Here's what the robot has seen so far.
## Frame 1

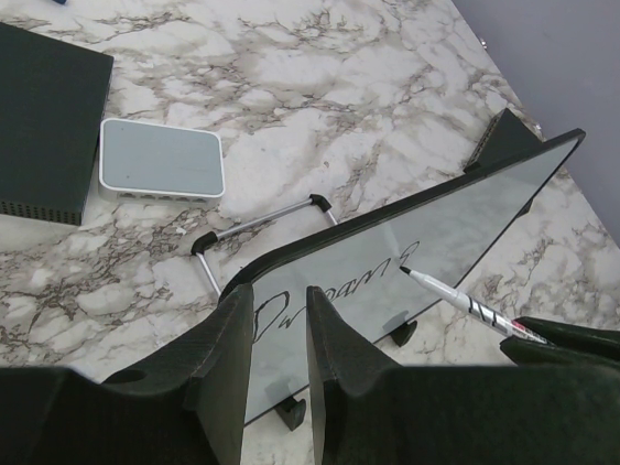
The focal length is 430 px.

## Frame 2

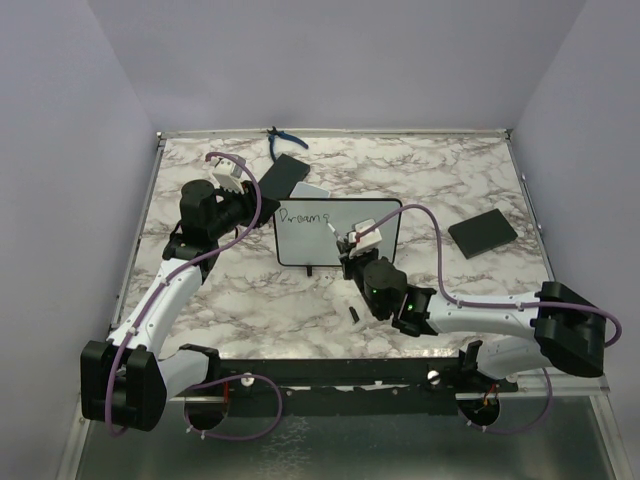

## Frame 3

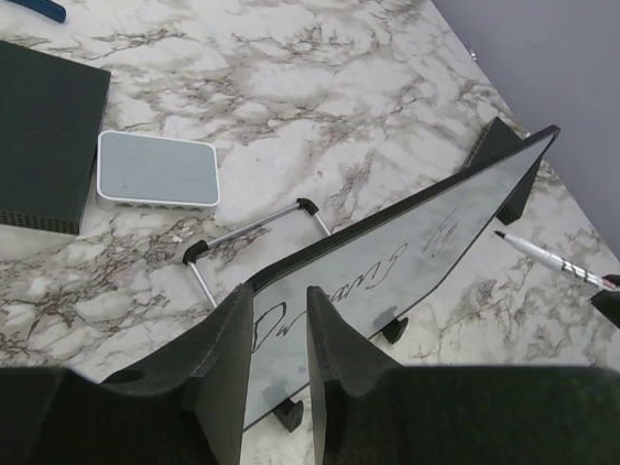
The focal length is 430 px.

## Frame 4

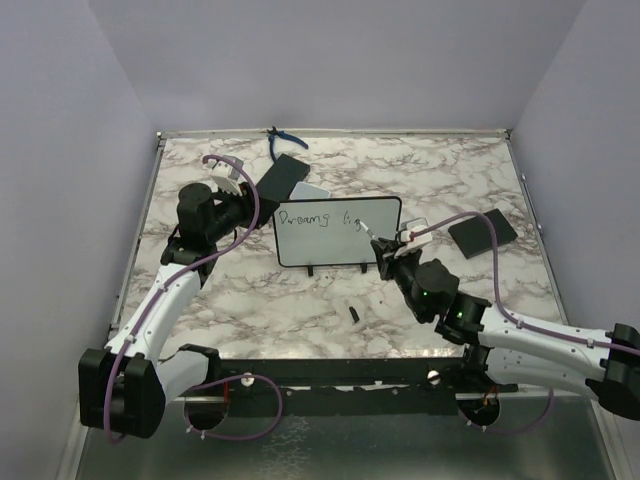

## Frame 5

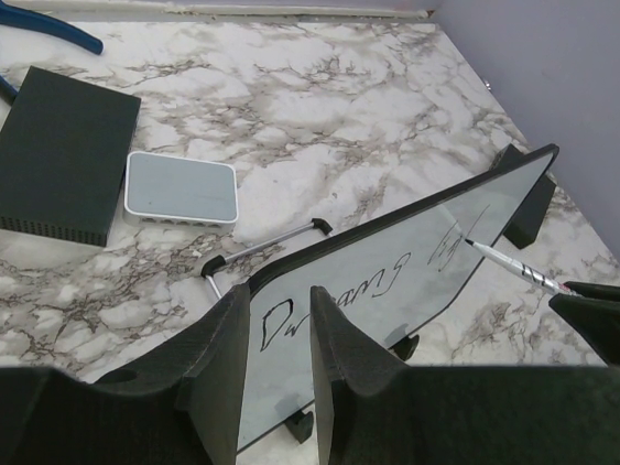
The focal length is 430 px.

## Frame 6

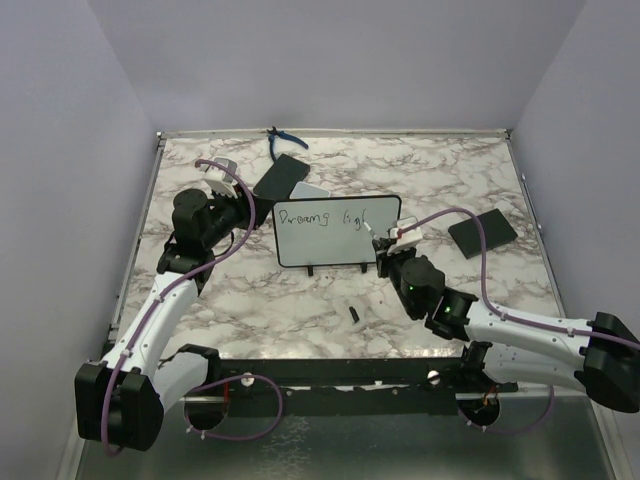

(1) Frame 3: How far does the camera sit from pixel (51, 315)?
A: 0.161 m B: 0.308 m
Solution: B
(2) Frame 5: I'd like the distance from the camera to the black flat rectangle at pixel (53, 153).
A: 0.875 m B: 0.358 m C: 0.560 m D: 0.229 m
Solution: B
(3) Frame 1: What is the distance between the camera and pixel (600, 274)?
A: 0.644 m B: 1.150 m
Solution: A
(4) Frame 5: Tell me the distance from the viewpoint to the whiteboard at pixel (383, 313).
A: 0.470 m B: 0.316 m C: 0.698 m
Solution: B
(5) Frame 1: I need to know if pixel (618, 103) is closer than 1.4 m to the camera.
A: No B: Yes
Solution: B
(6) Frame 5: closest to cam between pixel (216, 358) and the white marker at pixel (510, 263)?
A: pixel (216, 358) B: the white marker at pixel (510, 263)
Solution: A
